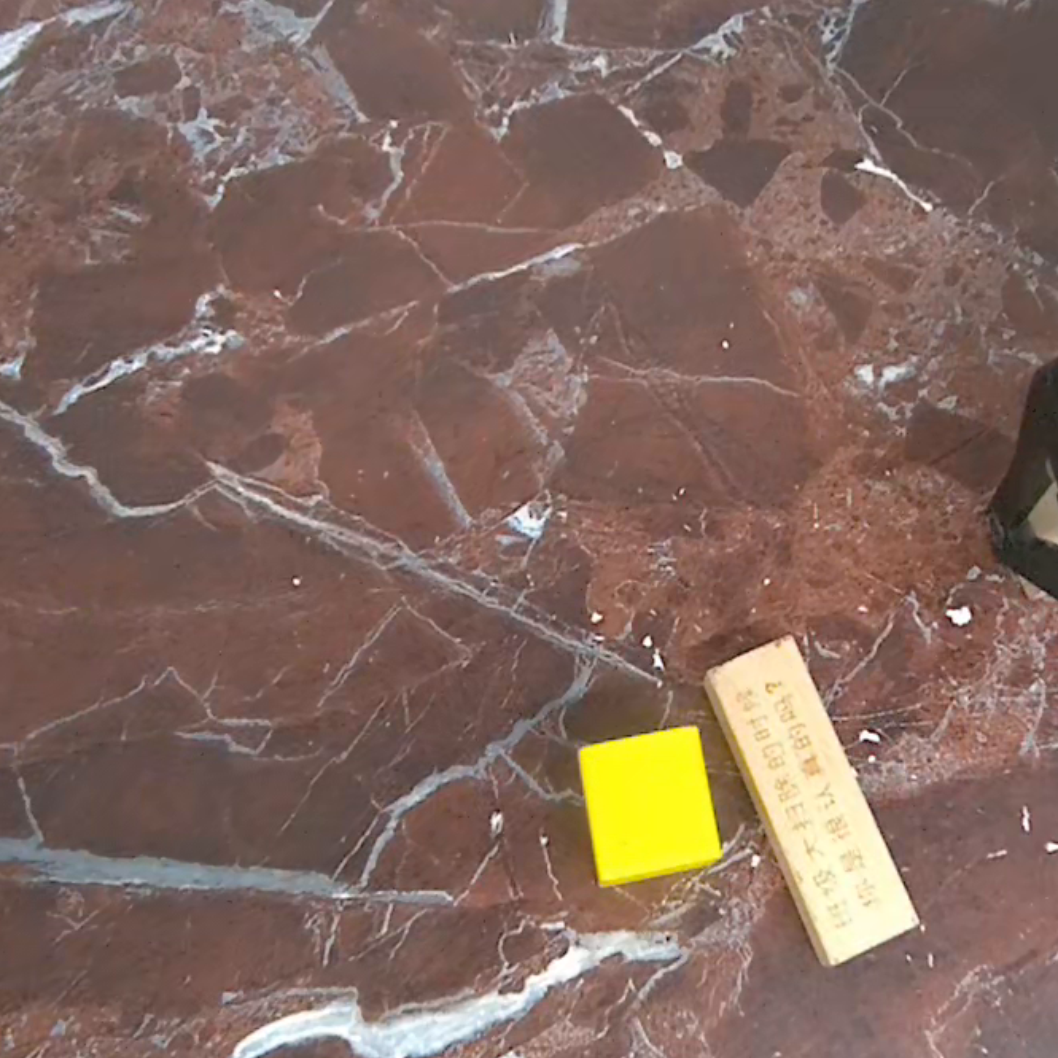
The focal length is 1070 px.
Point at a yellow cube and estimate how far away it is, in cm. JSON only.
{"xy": [656, 836], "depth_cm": 25.4}
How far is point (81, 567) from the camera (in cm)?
29.8
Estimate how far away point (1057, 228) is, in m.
0.336
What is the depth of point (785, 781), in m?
0.274
